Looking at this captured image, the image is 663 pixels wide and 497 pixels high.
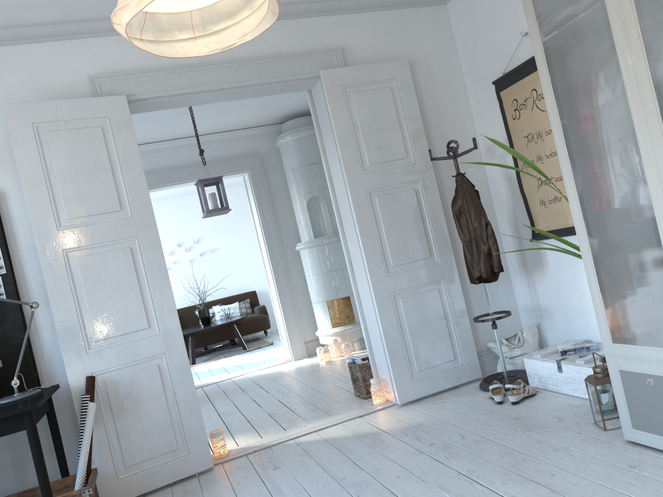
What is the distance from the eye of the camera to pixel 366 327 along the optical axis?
167 inches

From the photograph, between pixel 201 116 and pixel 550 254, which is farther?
pixel 201 116

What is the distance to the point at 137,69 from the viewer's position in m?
3.59

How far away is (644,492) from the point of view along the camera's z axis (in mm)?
2095

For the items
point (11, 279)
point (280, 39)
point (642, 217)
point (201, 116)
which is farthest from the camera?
point (201, 116)

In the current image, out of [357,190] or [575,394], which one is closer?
[575,394]

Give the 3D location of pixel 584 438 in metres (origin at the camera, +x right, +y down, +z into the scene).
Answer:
(1.19, 0.84, 2.69)

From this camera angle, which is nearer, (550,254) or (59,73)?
(59,73)

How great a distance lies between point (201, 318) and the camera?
914 cm

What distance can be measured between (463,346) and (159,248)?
2.17 m

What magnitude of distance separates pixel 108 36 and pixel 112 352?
6.35 ft

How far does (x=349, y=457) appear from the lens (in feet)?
10.4

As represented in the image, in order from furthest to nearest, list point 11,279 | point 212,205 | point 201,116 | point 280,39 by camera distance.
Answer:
point 201,116
point 212,205
point 280,39
point 11,279

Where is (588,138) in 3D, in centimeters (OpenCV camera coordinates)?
(215, -101, 481)

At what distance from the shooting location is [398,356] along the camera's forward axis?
12.8ft

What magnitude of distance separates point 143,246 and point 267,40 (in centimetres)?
162

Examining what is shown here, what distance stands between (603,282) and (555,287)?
4.12ft

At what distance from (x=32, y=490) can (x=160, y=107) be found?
238 centimetres

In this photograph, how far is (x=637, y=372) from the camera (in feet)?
7.87

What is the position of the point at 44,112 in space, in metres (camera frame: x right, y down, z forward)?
(-1.64, -0.83, 3.28)

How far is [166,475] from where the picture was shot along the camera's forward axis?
11.1 ft

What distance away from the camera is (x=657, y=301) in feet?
14.0

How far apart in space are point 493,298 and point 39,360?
305 centimetres
